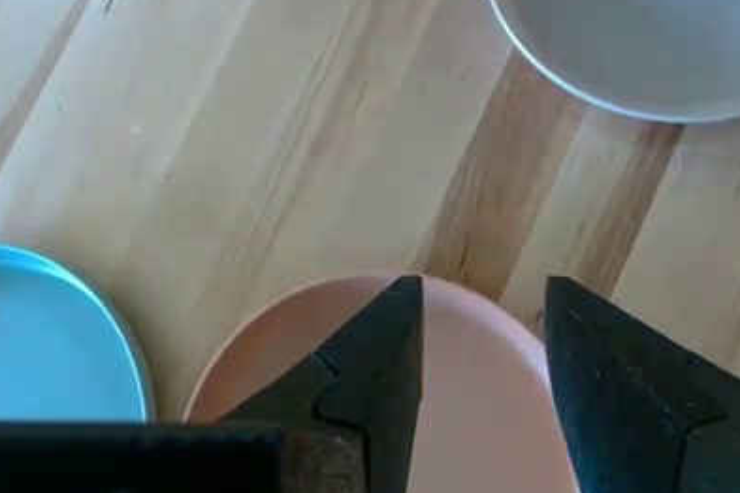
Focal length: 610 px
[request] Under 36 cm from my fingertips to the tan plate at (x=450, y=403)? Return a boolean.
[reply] True
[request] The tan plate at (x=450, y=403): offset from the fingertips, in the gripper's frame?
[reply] 0.3 cm to the left, then 12.6 cm down, then 13.2 cm forward
